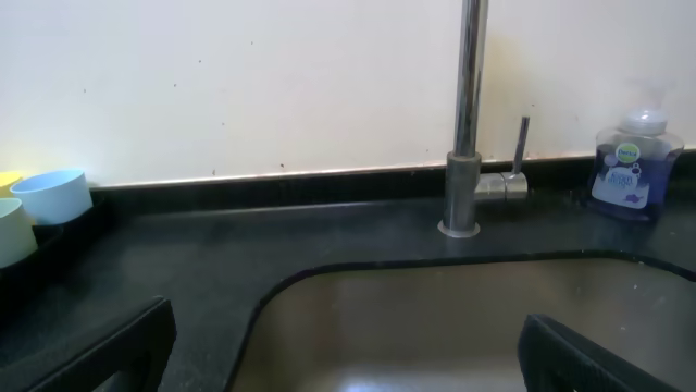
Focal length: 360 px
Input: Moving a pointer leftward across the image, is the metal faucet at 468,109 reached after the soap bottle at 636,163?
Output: yes
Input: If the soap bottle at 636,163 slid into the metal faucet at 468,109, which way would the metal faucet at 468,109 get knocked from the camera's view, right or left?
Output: left
